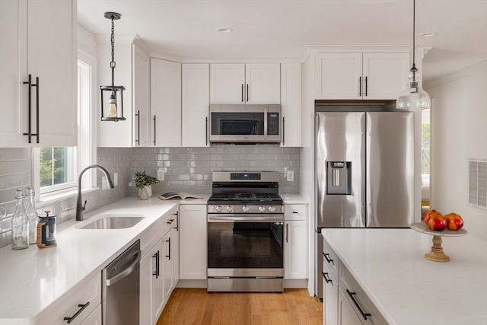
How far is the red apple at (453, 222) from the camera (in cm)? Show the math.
Endpoints: (446, 221), (463, 221)
Physical size ~ 8.1 cm
Size in pixels = 463 - 446 = 17 px
Focal length ~ 370 px
Depth = focal length * physical size / size in pixels = 370 * 8.1 / 17 = 176.3 cm
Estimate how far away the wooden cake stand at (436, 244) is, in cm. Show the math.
Endpoints: (409, 225), (467, 234)
Physical size ~ 27.3 cm
Size in pixels = sqrt((467 - 409)**2 + (234 - 225)**2) = 59 px
Depth = focal length * physical size / size in pixels = 370 * 27.3 / 59 = 171.2 cm
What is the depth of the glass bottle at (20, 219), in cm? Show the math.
Endpoints: (20, 189), (20, 249)
Physical size ~ 30.7 cm
Size in pixels = 249 - 189 = 60 px
Depth = focal length * physical size / size in pixels = 370 * 30.7 / 60 = 189.3 cm
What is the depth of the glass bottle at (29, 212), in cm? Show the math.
Endpoints: (28, 187), (35, 243)
Physical size ~ 30.5 cm
Size in pixels = sqrt((35 - 28)**2 + (243 - 187)**2) = 56 px
Depth = focal length * physical size / size in pixels = 370 * 30.5 / 56 = 201.5 cm
